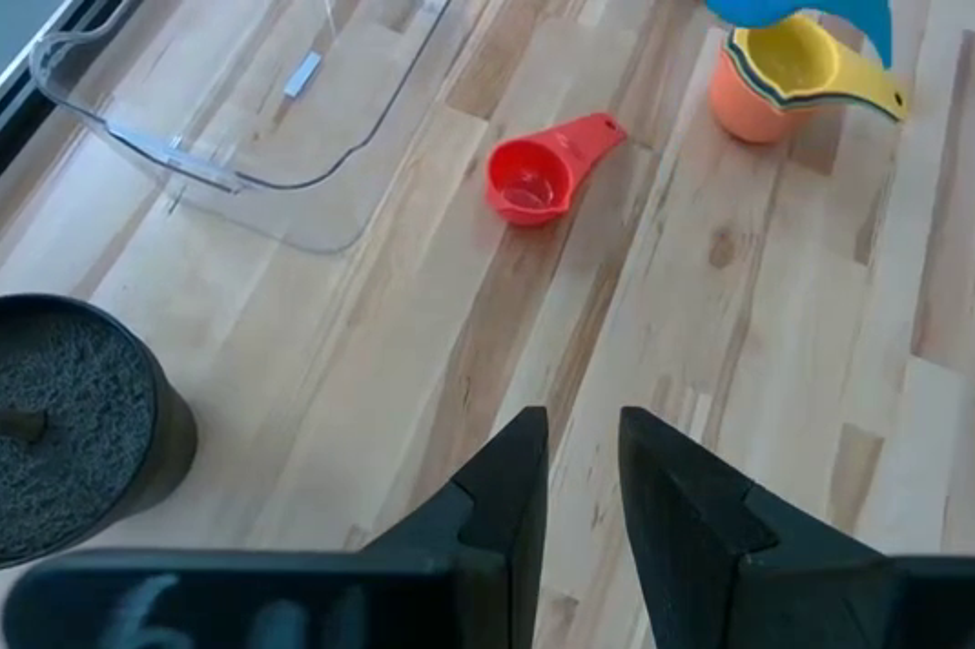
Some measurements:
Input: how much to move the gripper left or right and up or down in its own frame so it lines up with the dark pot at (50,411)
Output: To line the gripper up with the dark pot at (50,411) in its own frame, it should move 23.8 cm to the left and 7.2 cm down.
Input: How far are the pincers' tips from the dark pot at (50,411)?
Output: The fingertips are 28.9 cm from the dark pot.
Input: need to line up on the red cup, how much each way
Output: It needs 1.1 cm to the left and 1.5 cm up.
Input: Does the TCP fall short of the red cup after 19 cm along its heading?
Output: Yes.
